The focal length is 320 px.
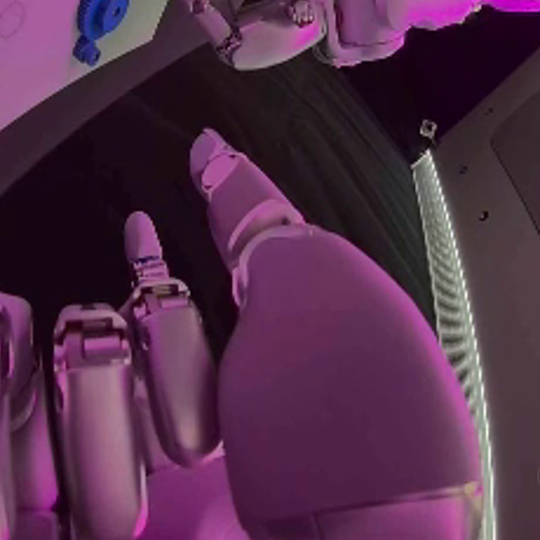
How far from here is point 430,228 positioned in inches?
90.97

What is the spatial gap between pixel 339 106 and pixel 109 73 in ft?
6.453

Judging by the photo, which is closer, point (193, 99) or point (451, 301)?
point (193, 99)

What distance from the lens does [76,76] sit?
10.23 inches

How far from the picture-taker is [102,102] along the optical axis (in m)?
0.375

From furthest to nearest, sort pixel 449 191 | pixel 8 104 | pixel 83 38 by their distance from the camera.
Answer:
pixel 449 191
pixel 83 38
pixel 8 104

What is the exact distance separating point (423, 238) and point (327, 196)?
1360mm

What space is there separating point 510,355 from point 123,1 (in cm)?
184.1

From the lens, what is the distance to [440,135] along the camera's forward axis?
267.0 cm

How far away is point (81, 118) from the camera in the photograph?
0.345m

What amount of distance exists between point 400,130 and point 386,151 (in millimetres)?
359

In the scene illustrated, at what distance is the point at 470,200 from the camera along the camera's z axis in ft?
6.859

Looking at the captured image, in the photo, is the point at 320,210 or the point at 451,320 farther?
the point at 451,320

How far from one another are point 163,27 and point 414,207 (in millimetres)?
2499

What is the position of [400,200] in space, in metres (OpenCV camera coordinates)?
(0.972, -0.408, 2.237)

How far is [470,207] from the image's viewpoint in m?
2.058

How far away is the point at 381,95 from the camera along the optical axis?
8.406 feet

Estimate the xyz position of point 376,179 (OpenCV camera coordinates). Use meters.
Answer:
(0.705, -0.470, 1.992)

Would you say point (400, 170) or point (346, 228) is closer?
point (346, 228)

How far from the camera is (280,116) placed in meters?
1.336

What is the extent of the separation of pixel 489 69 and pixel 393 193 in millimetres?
1657

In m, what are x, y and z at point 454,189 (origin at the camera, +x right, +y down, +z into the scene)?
(1.488, -0.514, 2.297)

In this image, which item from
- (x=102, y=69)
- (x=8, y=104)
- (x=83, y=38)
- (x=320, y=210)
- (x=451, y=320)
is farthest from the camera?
(x=451, y=320)
